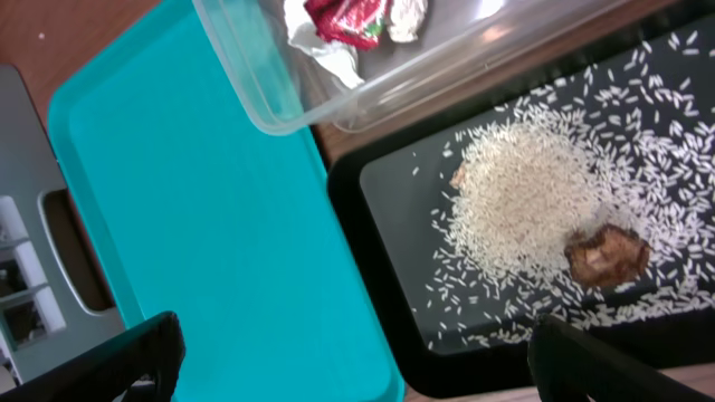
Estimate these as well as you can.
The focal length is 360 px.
How deep is the teal tray at (197, 190) relative to the fingertips, in the gripper's pointing direction? (in cm)

25.6 centimeters

Say whether the arm needs to shift left or right to align with the teal tray at (197, 190).

Left

fingers -> the black tray at (666, 341): lateral, vertical, depth? (in cm)

20.2 centimeters to the right, then 10.9 centimeters down, then 10.4 centimeters forward

